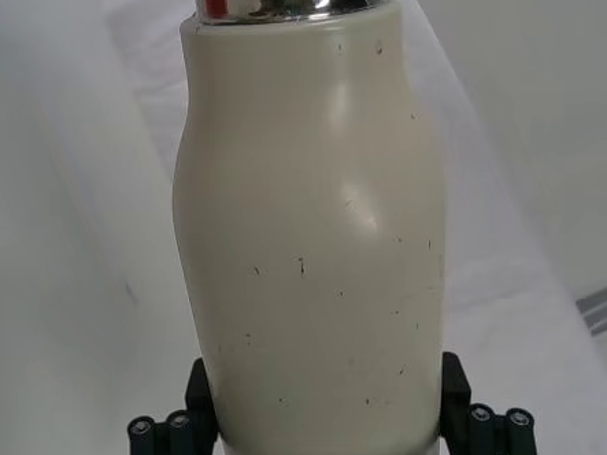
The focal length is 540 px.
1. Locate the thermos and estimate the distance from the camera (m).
(313, 232), 0.116 meters
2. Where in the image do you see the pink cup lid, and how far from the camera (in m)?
no pink cup lid in view
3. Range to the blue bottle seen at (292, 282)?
not in the image
